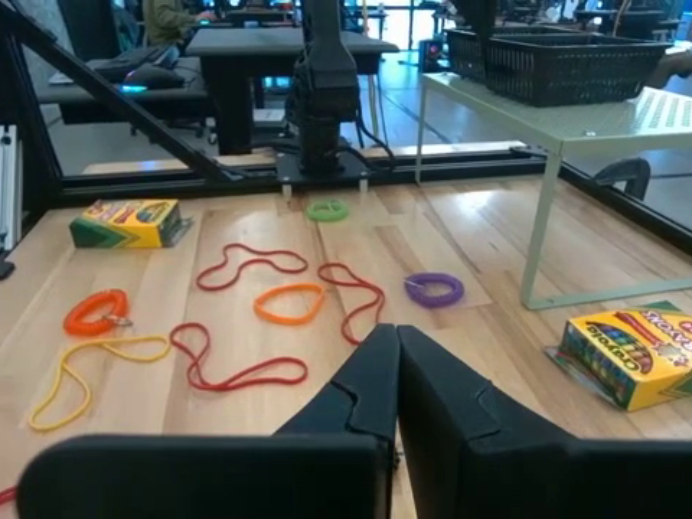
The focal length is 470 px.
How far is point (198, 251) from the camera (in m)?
0.51
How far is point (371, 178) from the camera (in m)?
0.67
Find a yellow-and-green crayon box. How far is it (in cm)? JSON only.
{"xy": [655, 358], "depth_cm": 32.2}
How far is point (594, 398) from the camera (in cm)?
32.5
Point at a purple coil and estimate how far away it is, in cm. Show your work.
Location: (414, 283)
Opposite edges: (405, 290), (463, 290)
Size in pixels = 463 - 405 = 58 px
Actual size ≈ 5.4 cm
Distance from the camera = focal length × actual size / size in pixels = 470 × 5.4 / 58 = 43.8 cm
